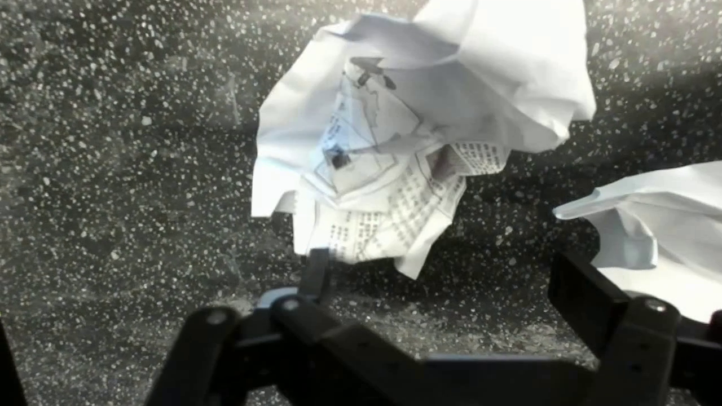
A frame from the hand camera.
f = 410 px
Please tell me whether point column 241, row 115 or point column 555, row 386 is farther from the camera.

point column 241, row 115

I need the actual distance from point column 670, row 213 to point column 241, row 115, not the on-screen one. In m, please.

0.181

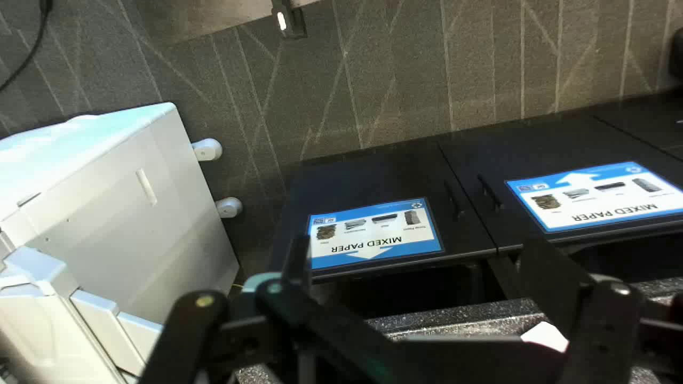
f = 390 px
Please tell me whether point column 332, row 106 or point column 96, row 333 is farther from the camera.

point column 332, row 106

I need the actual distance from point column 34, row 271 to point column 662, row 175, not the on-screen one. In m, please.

1.160

